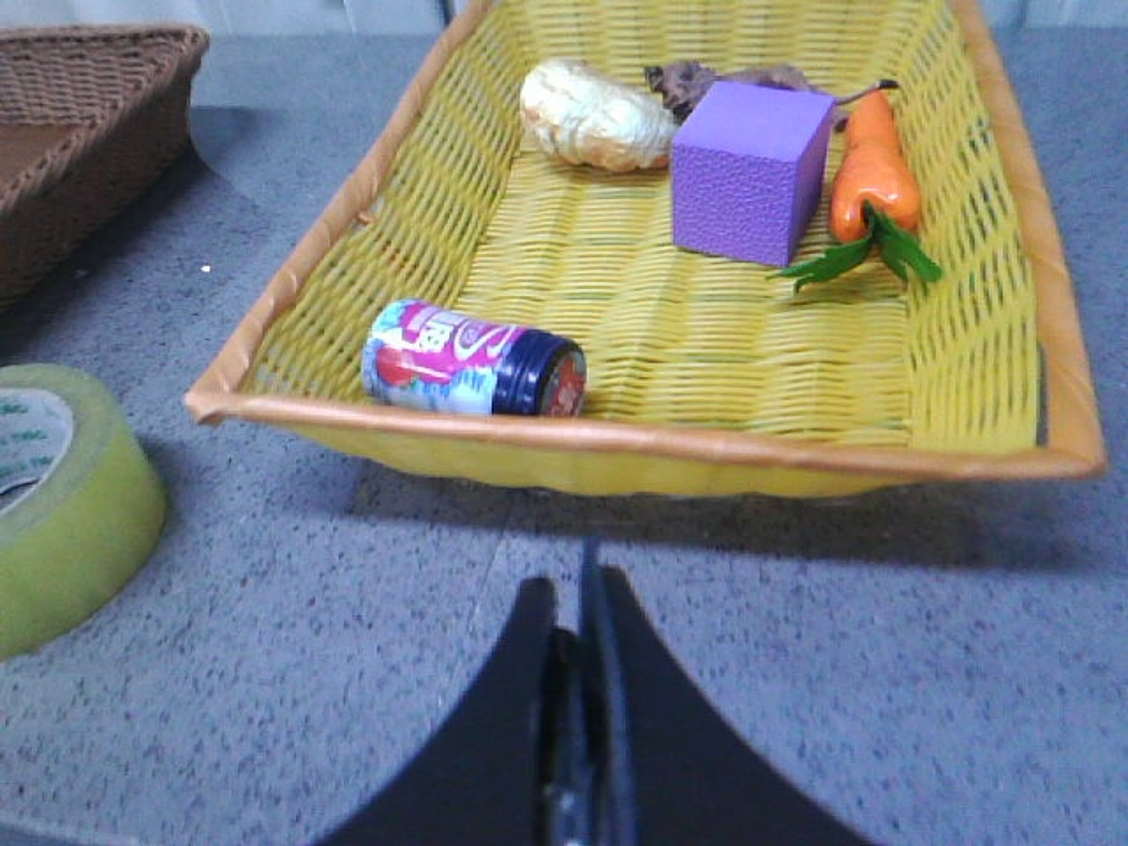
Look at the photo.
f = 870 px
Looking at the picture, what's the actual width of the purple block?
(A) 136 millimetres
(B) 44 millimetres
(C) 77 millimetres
(C) 77 millimetres

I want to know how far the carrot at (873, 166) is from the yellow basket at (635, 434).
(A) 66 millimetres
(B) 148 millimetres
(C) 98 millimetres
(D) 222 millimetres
(D) 222 millimetres

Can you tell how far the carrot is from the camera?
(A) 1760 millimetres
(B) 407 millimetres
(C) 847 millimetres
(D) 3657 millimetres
(B) 407 millimetres

